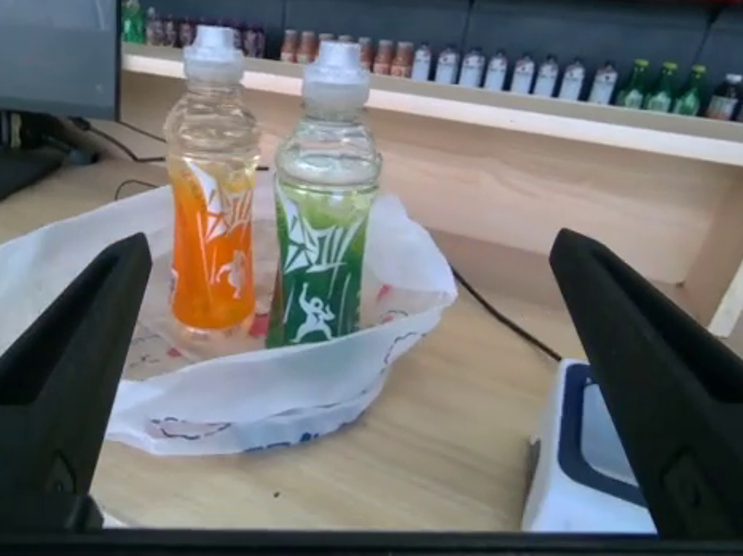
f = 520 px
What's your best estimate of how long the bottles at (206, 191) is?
22.0 cm
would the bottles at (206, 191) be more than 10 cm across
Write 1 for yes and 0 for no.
0
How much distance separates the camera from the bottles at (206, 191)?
35.6 cm
